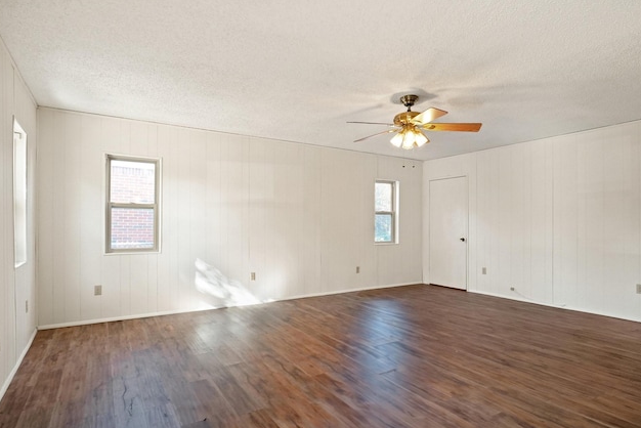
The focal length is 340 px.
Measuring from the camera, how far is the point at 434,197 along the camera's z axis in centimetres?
685

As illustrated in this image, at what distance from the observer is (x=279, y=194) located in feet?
17.8

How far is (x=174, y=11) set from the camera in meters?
2.12

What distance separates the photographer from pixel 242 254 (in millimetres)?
5069

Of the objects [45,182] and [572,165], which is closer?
[45,182]

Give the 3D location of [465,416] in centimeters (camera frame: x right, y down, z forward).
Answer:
(90, 125, 212)

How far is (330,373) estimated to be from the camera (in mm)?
2728

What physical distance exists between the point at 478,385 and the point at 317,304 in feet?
9.30

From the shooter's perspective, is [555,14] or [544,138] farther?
[544,138]

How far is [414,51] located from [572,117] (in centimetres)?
284

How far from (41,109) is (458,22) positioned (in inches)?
174

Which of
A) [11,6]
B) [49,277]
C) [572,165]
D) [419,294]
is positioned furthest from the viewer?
[419,294]

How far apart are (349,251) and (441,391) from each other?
3732 mm

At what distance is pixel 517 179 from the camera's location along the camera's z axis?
18.2 feet

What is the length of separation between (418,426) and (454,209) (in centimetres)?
507

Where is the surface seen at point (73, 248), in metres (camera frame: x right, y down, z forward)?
(-2.91, 0.40, 4.03)

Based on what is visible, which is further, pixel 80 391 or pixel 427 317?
pixel 427 317

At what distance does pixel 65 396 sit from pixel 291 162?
4022 millimetres

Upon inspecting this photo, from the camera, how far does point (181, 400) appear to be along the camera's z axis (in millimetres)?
2308

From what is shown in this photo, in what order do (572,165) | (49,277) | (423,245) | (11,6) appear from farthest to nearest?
(423,245) → (572,165) → (49,277) → (11,6)

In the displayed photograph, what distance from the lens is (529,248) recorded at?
5374 millimetres

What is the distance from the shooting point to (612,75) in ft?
9.76

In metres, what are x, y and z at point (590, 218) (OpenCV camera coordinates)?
(3.72, 0.07, 4.73)
